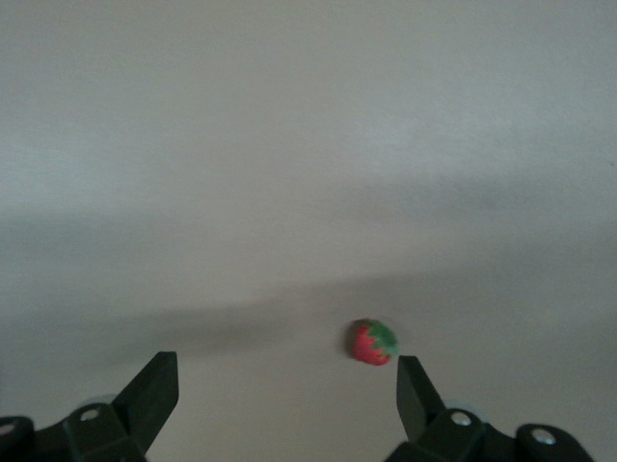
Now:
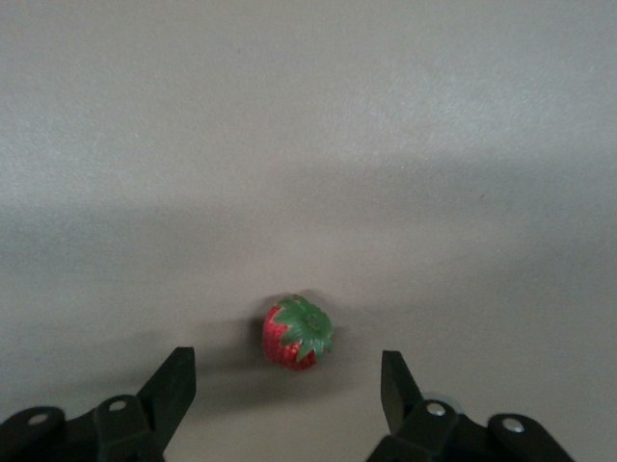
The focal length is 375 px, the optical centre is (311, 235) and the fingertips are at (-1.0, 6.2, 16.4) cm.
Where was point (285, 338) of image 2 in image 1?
[373, 347]
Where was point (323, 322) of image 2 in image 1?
[394, 337]
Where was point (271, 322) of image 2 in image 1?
[363, 337]
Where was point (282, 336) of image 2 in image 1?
[372, 345]
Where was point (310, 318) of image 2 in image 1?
[387, 334]
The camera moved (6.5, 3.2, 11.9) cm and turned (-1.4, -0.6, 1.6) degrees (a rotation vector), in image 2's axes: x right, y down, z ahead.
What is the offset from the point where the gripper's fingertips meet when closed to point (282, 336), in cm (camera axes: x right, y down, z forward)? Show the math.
In image 1: (372, 345)
Lens distortion: small
With the camera's turn undone = (372, 345) rotated by (1.4, 0.6, -1.6) degrees = (379, 334)
Disparity in x = 379 - 282 = 97 px
Pixels from centre = 379 - 311 = 68 px
Depth = (focal length * move right - pixels from centre * move ahead) / disparity = (375 * 6.5 - 68 * 11.9) / 97 = (2437.5 - 809.2) / 97 = 1628.3 / 97 = 16.8 cm
Right of the camera = (x - centre x) * depth / focal length = (282 - 311) * 16.8 / 375 = -1.3 cm
Down from the camera = (y - centre y) * depth / focal length = (336 - 235) * 16.8 / 375 = 4.5 cm
From the fingertips = (right, down, depth) - fingertips = (-1.3, 4.5, 16.8) - (-1.0, 6.2, 16.4) = (-0.3, -1.7, 0.4) cm
Between the fingers? maybe
